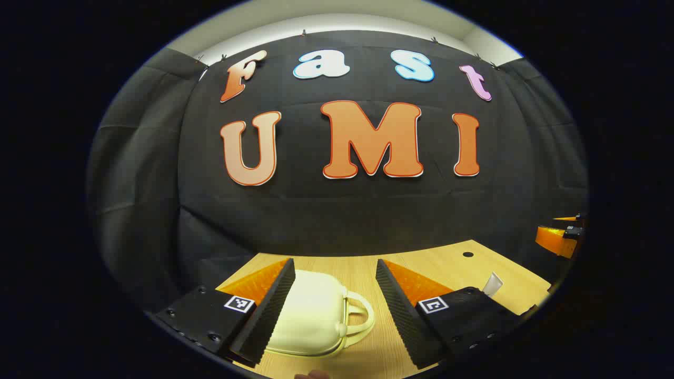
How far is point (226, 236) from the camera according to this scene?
0.667 metres

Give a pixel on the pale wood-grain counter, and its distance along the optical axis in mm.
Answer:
(453,263), 448 mm

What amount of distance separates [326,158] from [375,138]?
189 mm

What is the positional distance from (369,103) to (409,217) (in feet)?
1.636

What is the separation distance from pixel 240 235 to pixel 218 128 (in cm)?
57.4

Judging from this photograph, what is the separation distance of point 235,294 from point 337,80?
0.709m

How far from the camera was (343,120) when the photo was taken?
21.44 inches

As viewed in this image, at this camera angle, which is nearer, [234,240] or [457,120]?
[457,120]

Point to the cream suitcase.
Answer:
(310, 321)

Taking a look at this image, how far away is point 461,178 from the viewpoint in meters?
0.520

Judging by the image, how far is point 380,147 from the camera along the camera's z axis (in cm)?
55.0

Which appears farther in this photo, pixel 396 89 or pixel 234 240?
pixel 234 240

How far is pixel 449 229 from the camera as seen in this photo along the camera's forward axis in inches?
22.35

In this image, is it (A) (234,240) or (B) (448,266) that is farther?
(A) (234,240)

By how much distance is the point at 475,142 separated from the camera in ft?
1.535

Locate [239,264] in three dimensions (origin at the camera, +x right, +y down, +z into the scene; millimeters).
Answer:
(-472, 398, 660)

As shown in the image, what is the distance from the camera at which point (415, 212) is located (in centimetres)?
57.9

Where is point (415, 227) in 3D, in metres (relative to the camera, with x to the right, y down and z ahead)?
(0.308, 0.153, 0.593)

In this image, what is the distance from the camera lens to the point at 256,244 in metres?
0.674
